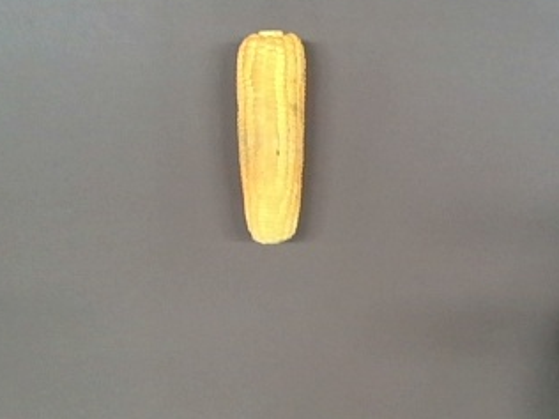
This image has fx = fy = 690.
How wide do my fingers need to spread to hold the corn?
4.6cm
how big is the corn lengthwise
15.5cm
